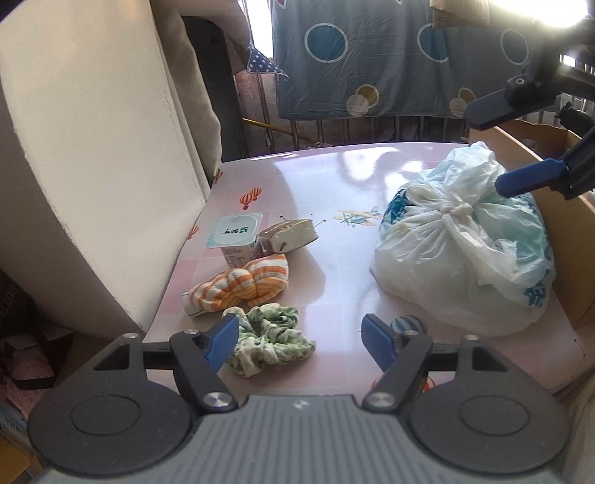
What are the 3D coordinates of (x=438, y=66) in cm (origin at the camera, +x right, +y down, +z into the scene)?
(70.7, -97.3, 106.0)

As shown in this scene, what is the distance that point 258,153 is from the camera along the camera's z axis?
5.015ft

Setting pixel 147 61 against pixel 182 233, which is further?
pixel 182 233

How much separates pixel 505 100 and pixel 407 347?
0.132m

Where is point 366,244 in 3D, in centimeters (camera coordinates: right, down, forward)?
(8.3, -1.4, 35.5)

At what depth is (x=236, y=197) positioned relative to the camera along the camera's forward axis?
503 millimetres

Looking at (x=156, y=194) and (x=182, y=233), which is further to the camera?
(x=182, y=233)

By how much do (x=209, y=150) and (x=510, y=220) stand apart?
1.775ft

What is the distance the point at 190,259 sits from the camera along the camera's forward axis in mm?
397

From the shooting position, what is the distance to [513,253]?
0.662 ft

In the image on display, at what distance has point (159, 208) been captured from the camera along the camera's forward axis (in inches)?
14.57

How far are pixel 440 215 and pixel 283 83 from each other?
130.9 centimetres

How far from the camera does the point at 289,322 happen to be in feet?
0.823

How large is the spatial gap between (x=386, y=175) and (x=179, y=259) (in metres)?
0.381

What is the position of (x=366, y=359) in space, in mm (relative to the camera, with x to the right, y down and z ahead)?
(60, 95, 238)

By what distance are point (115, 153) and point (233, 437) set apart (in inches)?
13.69

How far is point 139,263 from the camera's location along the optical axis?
0.323 metres

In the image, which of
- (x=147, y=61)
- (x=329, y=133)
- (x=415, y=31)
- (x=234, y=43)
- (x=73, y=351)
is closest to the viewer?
(x=147, y=61)

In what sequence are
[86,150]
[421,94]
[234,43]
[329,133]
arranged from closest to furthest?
[86,150] < [234,43] < [421,94] < [329,133]

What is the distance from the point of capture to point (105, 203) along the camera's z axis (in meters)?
0.259

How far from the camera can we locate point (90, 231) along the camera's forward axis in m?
0.238

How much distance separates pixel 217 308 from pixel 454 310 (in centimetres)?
24.3
